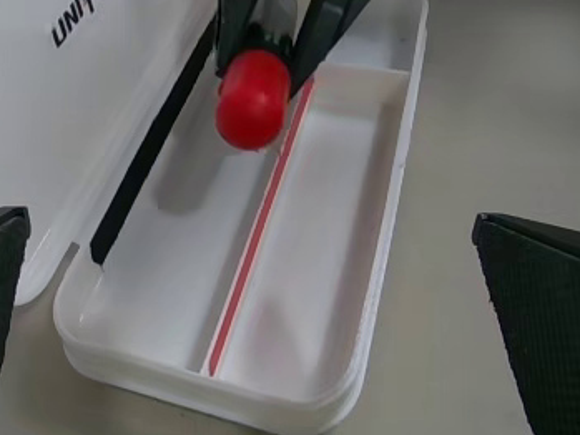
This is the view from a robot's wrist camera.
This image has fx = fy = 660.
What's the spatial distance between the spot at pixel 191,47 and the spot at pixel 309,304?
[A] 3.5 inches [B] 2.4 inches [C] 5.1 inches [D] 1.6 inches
C
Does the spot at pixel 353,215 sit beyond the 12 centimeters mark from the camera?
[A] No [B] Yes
B
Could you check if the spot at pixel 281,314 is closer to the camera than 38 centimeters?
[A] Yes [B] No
A
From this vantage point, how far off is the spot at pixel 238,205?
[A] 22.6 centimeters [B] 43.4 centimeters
A
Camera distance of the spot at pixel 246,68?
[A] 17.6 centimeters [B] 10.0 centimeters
A
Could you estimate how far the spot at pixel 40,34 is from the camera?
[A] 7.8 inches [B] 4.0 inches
A
